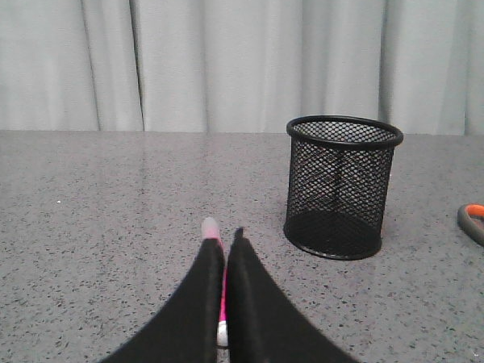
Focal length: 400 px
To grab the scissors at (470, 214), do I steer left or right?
Right.
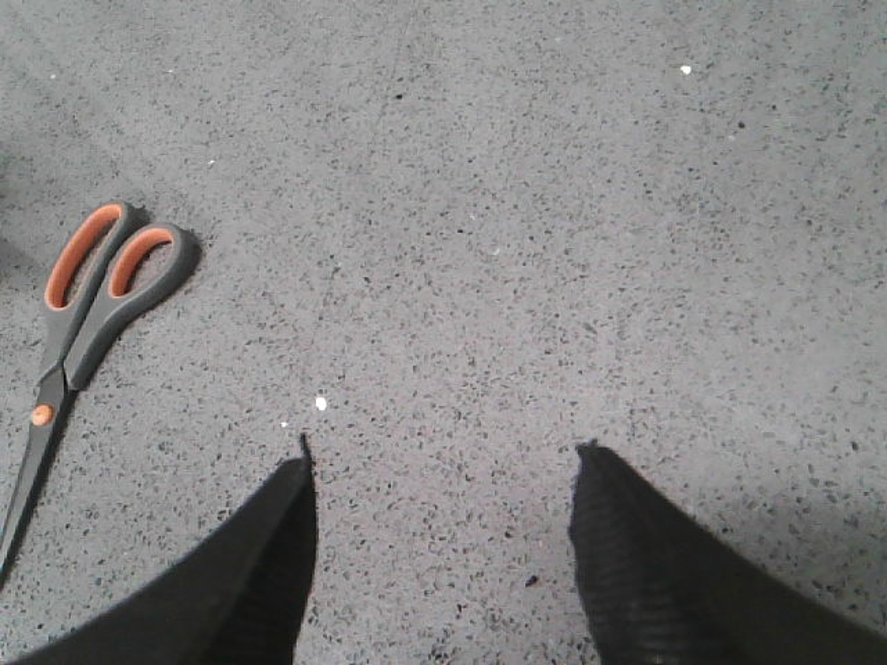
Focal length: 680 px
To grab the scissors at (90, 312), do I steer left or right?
Left.
